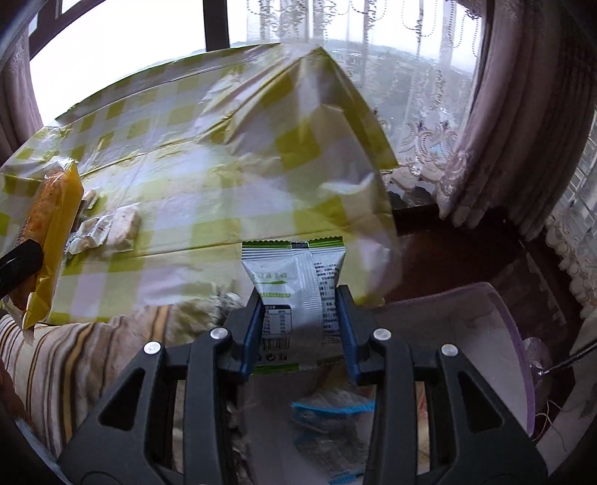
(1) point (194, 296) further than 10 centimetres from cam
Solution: yep
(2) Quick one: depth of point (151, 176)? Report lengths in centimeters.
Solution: 30.2 centimetres
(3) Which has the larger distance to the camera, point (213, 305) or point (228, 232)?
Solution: point (228, 232)
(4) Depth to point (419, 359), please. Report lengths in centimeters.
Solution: 6.4 centimetres
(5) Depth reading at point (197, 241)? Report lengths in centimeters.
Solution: 22.1 centimetres
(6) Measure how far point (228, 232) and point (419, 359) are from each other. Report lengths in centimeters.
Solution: 20.7 centimetres
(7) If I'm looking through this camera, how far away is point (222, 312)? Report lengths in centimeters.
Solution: 16.0 centimetres
